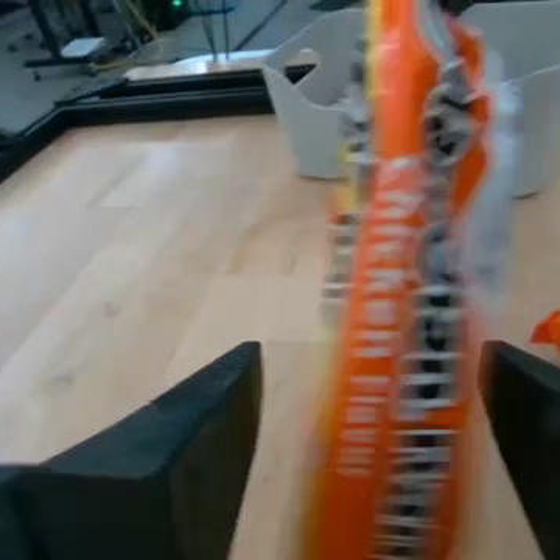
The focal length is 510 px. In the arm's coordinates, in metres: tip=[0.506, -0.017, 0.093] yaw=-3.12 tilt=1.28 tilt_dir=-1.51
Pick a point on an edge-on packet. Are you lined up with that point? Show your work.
Edge-on packet: pixel (411, 280)
Going straight down, the gripper lands at: (375, 373)
Gap right in the picture: about 0.008 m
Gap up in the picture: about -0.006 m, after correcting for the viewing angle (in raw pixels, the point is above the landing spot)
Picture right, in the arm's axes = (cos(yaw), sin(yaw)) = (cos(-3.12), sin(-3.12)) = (-1.000, -0.022)
Picture up, in the arm's axes = (-sin(yaw), cos(yaw)) = (0.022, -1.000)
Move = gap right * picture right + gap up * picture up = 0.008 * (-1.000, -0.022) + (-0.006) * (0.022, -1.000) = (-0.008, 0.006) m
Target = tip + move = (0.506, -0.017) + (-0.008, 0.006) = (0.498, -0.011) m
Length of the move = sqrt((-0.008)^2 + 0.006^2) = 0.010 m
Lined up (within 0.02 m)? 0.010 < 0.02, so yes
